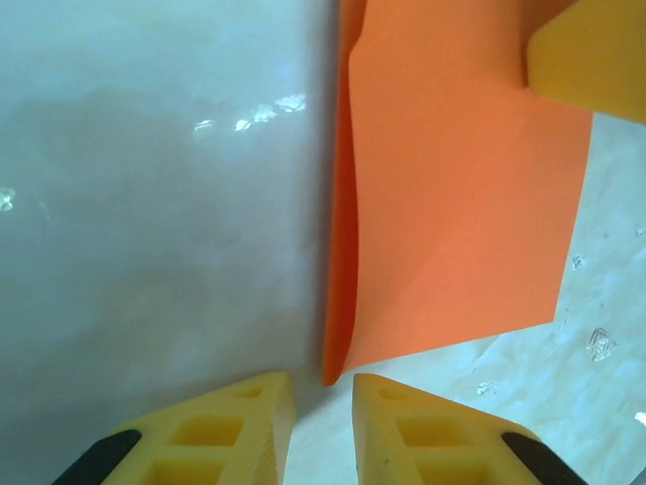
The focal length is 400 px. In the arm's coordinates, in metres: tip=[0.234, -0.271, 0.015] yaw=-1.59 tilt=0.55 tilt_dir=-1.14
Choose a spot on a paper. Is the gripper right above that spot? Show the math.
Paper: at (464, 202)
Spot straight below the gripper: (309, 379)
Error right in the image ≈ 0.045 m
Error up in the image ≈ 0.042 m
Image right, in the arm's axes = (cos(yaw), sin(yaw)) = (cos(-1.59), sin(-1.59)) = (-0.019, -1.000)
Image up, in the arm's axes = (-sin(yaw), cos(yaw)) = (1.000, -0.019)
Move = error right × image right + error up × image up = 0.045 × (-0.019, -1.000) + 0.042 × (1.000, -0.019) = (0.041, -0.046) m
Target = tip + move = (0.234, -0.271) + (0.041, -0.046) = (0.275, -0.317) m
Length of the move = √(0.041² + (-0.046)²) = 0.062 m
Lined up (within 0.02 m)? 0.062 ≥ 0.02, so no
